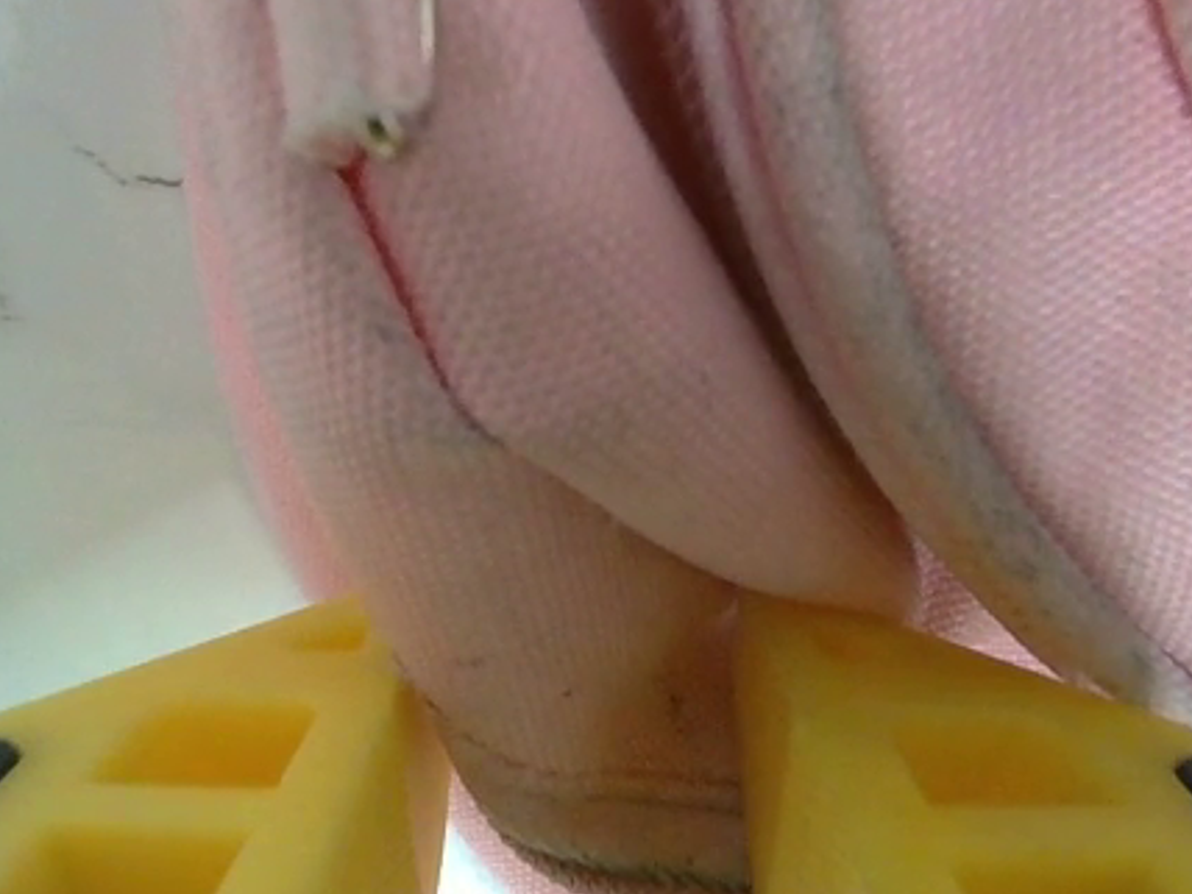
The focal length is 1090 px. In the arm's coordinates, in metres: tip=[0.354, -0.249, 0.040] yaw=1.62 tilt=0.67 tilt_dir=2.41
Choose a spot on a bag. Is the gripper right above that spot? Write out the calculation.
Bag: at (845, 126)
Where the gripper would land: (599, 646)
Gap right in the picture ≈ 0.002 m
Gap up in the picture ≈ 0.043 m
Picture right, in the arm's axes = (cos(yaw), sin(yaw)) = (cos(1.62), sin(1.62)) = (-0.049, 0.999)
Picture up, in the arm's axes = (-sin(yaw), cos(yaw)) = (-0.999, -0.049)
Move = gap right × picture right + gap up × picture up = 0.002 × (-0.049, 0.999) + 0.043 × (-0.999, -0.049) = (-0.043, 0.000) m
New position = tip + move = (0.354, -0.249) + (-0.043, 0.000) = (0.311, -0.249) m
Distance to move = √((-0.043)² + 0.000²) = 0.043 m
Lined up (within 0.02 m)? 0.043 ≥ 0.02, so no
